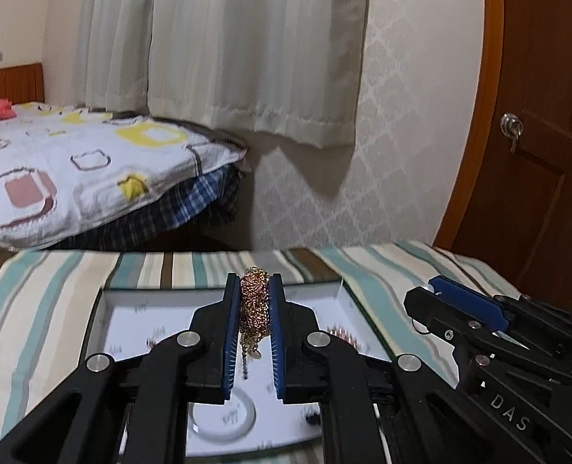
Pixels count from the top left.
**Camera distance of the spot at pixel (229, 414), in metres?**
0.239

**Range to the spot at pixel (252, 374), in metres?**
0.286

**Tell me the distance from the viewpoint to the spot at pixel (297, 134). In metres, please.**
0.829

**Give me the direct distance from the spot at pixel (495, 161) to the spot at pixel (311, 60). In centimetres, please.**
60.0

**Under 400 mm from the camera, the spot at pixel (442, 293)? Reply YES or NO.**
YES

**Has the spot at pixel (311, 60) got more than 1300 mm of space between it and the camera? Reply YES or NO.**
NO

